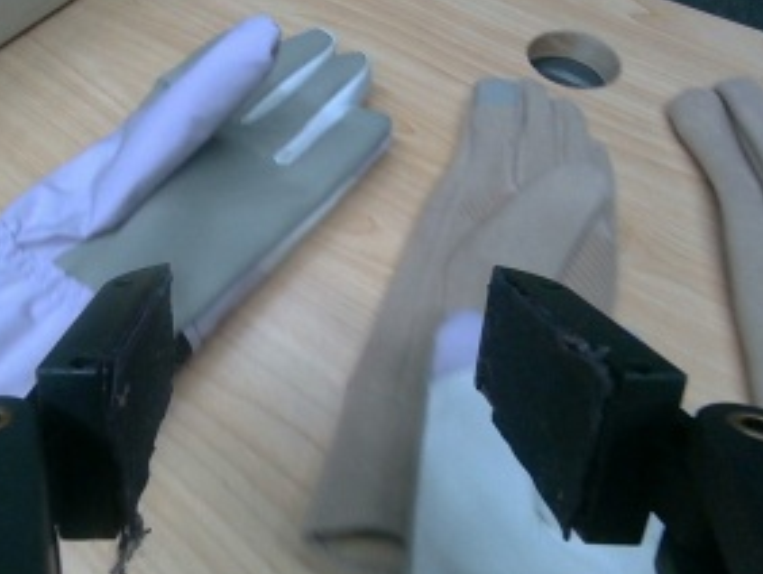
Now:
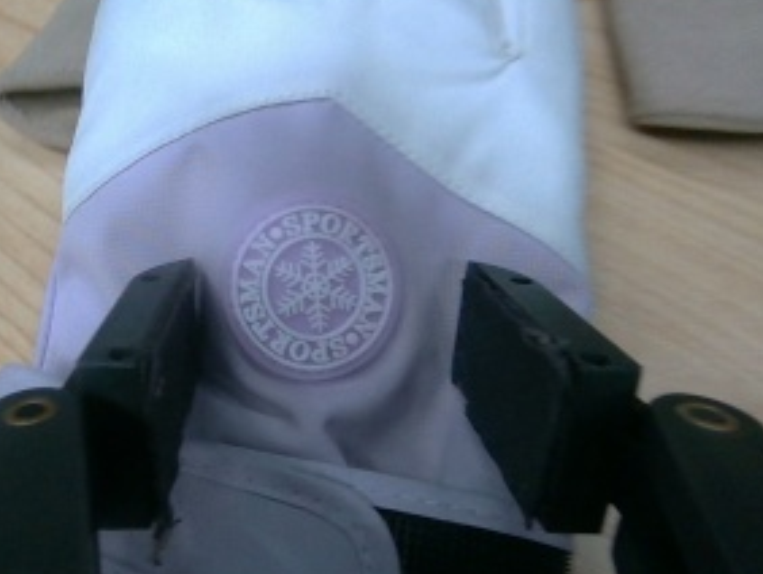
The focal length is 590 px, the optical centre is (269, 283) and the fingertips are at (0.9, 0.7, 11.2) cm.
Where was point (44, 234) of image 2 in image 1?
out of view
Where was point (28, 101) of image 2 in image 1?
[335, 542]
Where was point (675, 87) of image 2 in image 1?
out of view
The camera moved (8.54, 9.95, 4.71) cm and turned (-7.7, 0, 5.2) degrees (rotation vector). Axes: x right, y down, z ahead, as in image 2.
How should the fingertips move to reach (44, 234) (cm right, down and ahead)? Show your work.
Match in image 1: out of view, so can't triangulate
Depth ≈ 14.3 cm
Right of the camera = (x - centre x) · depth / focal length = (44 - 269) · 14.3 / 590 = -5.5 cm
Down from the camera = (y - centre y) · depth / focal length = (234 - 283) · 14.3 / 590 = -1.2 cm
From the fingertips = (right, down, depth) - fingertips = (-5.5, -1.2, 14.3) - (0.9, 0.7, 11.2) = (-6.4, -1.9, 3.1) cm
Between the fingers? no
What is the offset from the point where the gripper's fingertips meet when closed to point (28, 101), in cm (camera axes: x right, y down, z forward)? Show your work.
Match in image 1: (335, 542)
Lens distortion: small
Corrected for the turn = (335, 542) rotated by (7.7, 0, -5.2) degrees = (351, 446)
Disparity in y = 446 - 101 = 345 px
Pixels from centre = 446 - 283 = 163 px
Depth = (focal length · move down - pixels from centre · move ahead) / disparity = (590 · 9.95 - 163 · 4.71) / 345 = (5870.5 - 767.73) / 345 = 5102.77 / 345 = 14.8 cm
Right of the camera = (x - centre x) · depth / focal length = (28 - 269) · 14.8 / 590 = -6.0 cm
Down from the camera = (y - centre y) · depth / focal length = (101 - 283) · 14.8 / 590 = -4.6 cm
From the fingertips = (right, down, depth) - fingertips = (-6.0, -4.6, 14.8) - (0.9, 0.7, 11.2) = (-6.9, -5.3, 3.6) cm
Between the fingers? no
